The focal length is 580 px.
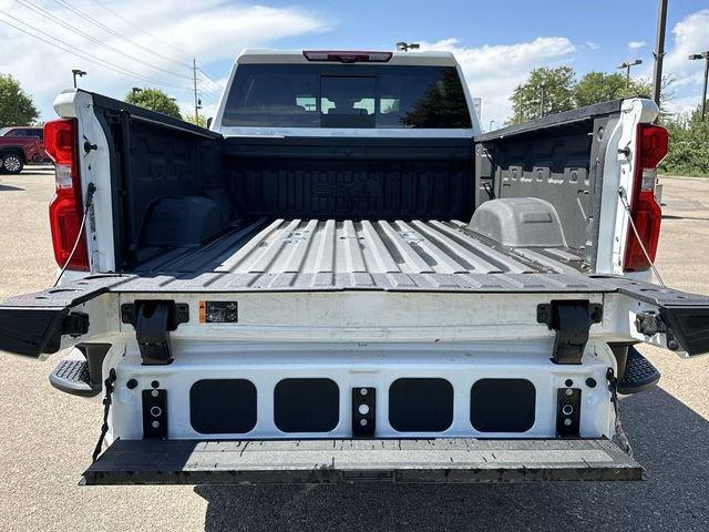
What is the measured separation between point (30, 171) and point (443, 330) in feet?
108

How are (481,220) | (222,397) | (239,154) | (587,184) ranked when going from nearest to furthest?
1. (222,397)
2. (587,184)
3. (481,220)
4. (239,154)

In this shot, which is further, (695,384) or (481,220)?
(695,384)

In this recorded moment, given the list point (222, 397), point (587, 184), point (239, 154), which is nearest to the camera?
point (222, 397)

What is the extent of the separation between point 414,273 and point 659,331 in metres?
1.00

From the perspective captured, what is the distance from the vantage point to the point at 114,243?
102 inches

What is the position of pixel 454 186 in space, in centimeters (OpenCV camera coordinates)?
(82, -65, 478)

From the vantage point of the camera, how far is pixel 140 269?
2.64m

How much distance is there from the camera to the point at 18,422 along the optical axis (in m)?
3.78

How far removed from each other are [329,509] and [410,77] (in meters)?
3.48

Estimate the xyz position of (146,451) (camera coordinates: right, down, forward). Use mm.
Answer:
(-795, 710, 2234)

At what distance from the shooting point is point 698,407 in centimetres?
420

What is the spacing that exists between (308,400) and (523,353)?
90cm

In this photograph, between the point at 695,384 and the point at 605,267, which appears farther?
the point at 695,384

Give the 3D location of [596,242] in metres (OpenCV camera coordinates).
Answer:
(1.08, -0.11, 2.61)

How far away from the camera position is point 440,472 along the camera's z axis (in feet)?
6.88

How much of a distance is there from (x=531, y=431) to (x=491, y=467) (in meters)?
0.37

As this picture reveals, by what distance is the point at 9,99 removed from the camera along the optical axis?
52.9 metres

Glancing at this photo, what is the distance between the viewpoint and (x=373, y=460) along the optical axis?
215 centimetres

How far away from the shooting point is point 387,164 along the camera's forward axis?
15.6ft

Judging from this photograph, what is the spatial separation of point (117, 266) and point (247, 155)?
2.20m

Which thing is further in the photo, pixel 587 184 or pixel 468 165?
pixel 468 165

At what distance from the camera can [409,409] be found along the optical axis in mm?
2367
